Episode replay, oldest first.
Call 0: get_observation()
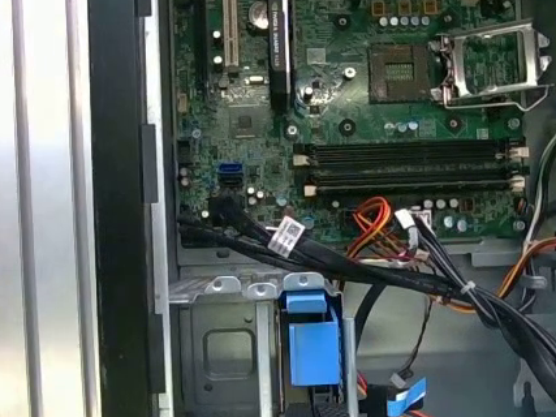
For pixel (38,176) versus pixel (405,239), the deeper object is pixel (38,176).
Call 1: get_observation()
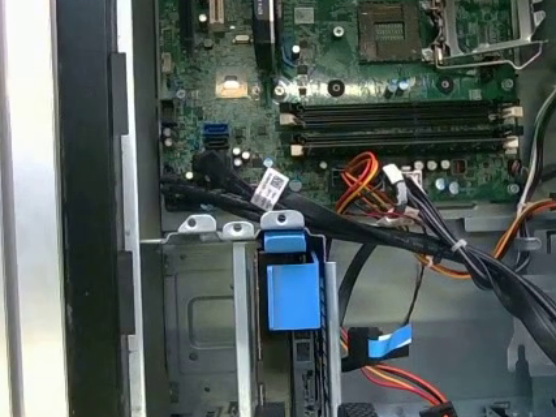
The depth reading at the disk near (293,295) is 20.7 cm.
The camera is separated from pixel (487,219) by 35.7 cm.
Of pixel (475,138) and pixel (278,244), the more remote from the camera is pixel (475,138).
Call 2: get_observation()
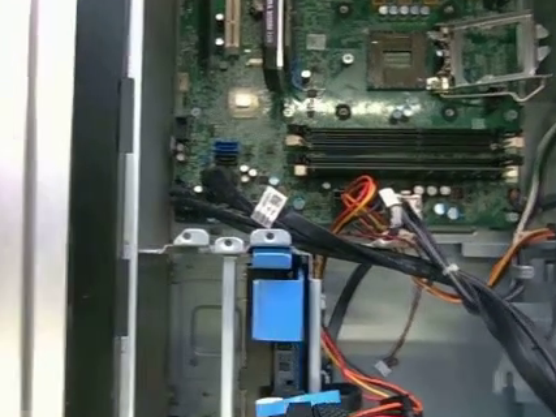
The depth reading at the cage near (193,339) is 37.4 cm.
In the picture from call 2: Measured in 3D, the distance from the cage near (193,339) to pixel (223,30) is 22.3 cm.
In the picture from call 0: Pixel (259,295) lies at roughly 21.7 cm from the camera.
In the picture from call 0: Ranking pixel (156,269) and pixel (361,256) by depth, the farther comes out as pixel (361,256).
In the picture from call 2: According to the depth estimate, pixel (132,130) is 21.9 cm from the camera.
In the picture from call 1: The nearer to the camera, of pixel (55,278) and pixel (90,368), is pixel (90,368).
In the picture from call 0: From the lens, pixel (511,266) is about 37.1 cm away.
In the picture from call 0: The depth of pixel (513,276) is 34.1 cm.
